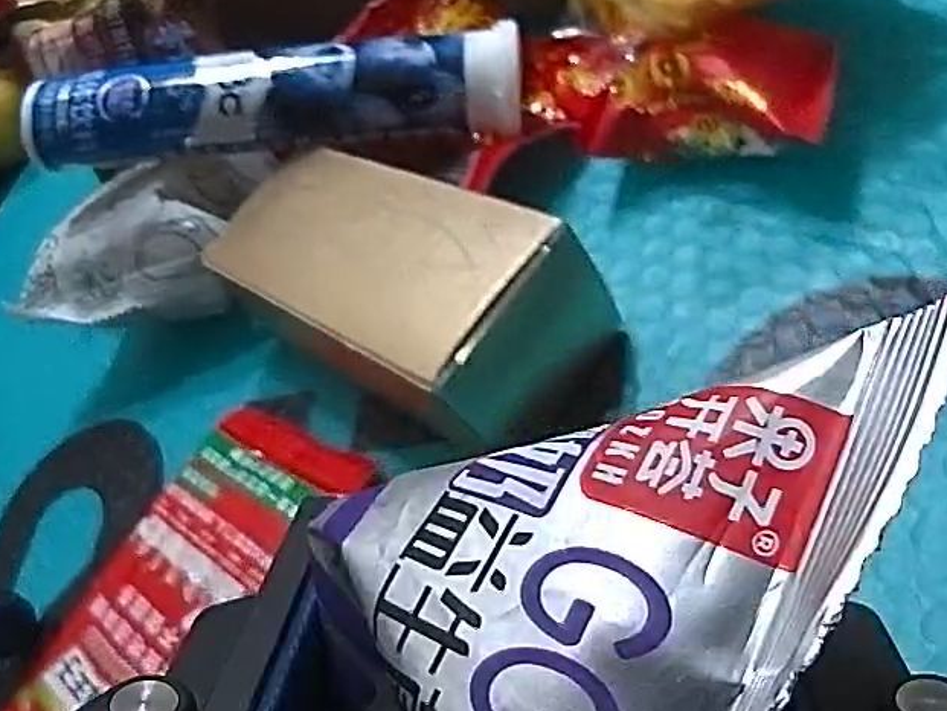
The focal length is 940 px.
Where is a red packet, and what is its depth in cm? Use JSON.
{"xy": [205, 540], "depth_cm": 20.8}
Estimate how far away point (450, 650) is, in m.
0.076
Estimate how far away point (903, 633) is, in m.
0.141
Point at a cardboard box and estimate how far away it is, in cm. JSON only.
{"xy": [467, 307], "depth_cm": 18.2}
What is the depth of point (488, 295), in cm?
18.2
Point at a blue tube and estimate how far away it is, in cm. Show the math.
Position in the image: (324, 93)
Edge pixels: (265, 51), (276, 147)
Size in the image = √((276 - 265)² + (147 - 51)²) = 97 px
Real size ≈ 2.6 cm
Depth = focal length · real size / size in the image = 940 · 2.6 / 97 = 25.2 cm
